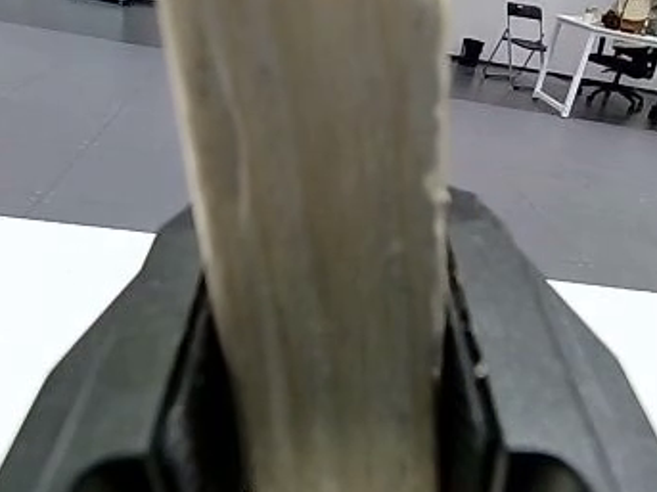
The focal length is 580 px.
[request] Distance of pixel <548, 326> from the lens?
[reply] 0.059 metres
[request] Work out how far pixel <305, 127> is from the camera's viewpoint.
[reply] 0.055 metres
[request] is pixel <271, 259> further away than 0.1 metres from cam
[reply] no
